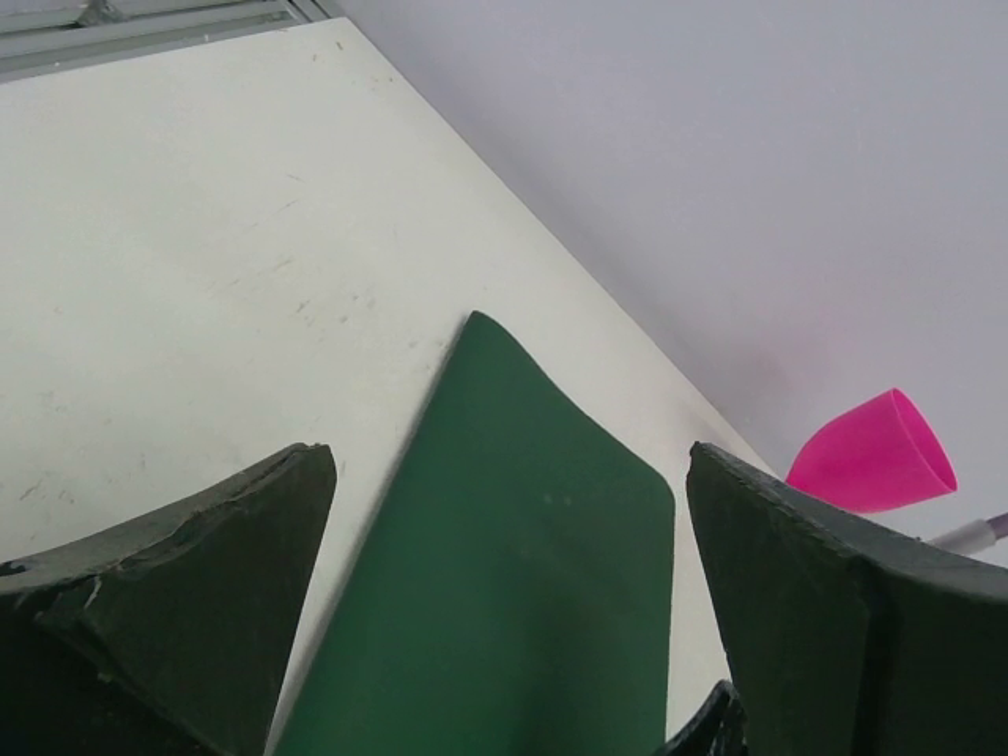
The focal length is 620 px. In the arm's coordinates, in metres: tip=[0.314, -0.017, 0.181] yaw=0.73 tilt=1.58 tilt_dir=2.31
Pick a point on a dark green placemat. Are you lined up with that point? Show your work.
Dark green placemat: at (498, 626)
Going straight down, the gripper lands at: (238, 627)
Error right in the image ≈ 0.129 m
Error up in the image ≈ 0.031 m
Image right, in the arm's axes = (cos(yaw), sin(yaw)) = (cos(0.73), sin(0.73)) = (0.745, 0.667)
Image up, in the arm's axes = (-sin(yaw), cos(yaw)) = (-0.667, 0.745)
Move = error right × image right + error up × image up = 0.129 × (0.745, 0.667) + 0.031 × (-0.667, 0.745) = (0.075, 0.109) m
New position = tip + move = (0.314, -0.017) + (0.075, 0.109) = (0.389, 0.092) m
Length of the move = √(0.075² + 0.109²) = 0.132 m
Lined up (within 0.02 m)? 0.132 ≥ 0.02, so no
